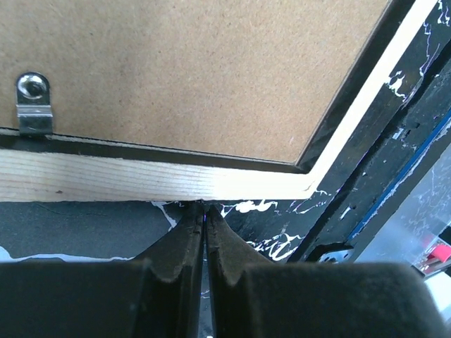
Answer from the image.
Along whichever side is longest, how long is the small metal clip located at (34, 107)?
about 0.018 metres

